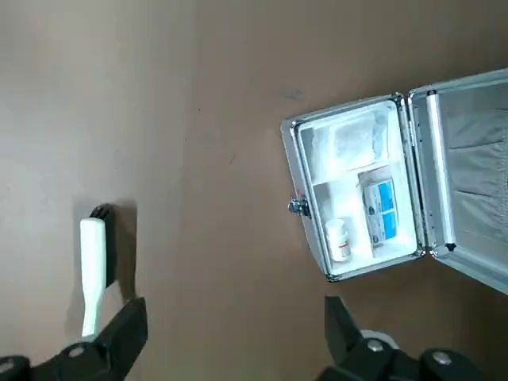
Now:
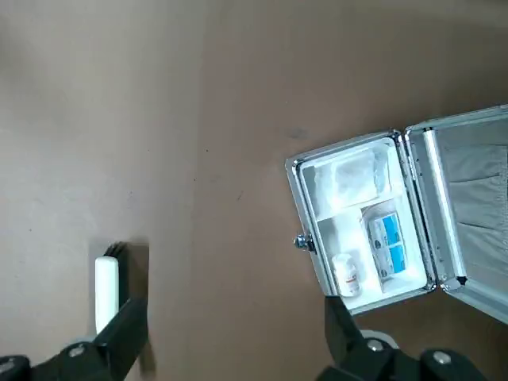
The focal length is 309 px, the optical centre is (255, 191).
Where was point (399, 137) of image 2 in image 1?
[402, 101]
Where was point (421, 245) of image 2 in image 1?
[415, 212]
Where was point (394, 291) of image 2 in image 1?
[384, 257]
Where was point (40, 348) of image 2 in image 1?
[25, 309]
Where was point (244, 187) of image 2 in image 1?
[236, 149]
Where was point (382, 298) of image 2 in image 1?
[373, 263]
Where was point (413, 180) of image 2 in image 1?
[413, 146]
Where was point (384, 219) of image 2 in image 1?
[379, 185]
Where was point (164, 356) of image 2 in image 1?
[153, 318]
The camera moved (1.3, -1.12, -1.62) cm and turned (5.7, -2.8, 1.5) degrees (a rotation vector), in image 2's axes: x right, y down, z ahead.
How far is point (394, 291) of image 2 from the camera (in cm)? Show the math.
In image 1: (384, 257)
Lens distortion: small
Without the rotation = (384, 257) rotated by (-5.7, 2.8, -1.5) degrees = (408, 288)
Parallax in x = 408 − 394 = 14 px
Pixels from centre = 408 − 255 = 153 px
Depth = (focal length × move right − pixels from centre × move ahead) ÷ parallax = (309 × 1.3 − 153 × (-1.62)) ÷ 14 = (401.7 − (-247.86)) ÷ 14 = 649.56 ÷ 14 = 46.4 cm
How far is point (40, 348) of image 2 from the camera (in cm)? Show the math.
In image 1: (25, 309)
Lens distortion: small
Without the rotation = (25, 309) rotated by (-5.7, 2.8, -1.5) degrees = (42, 347)
Parallax in x = 42 − 40 = 2 px, too small to triangulate
Depth ≈ 58.0 cm
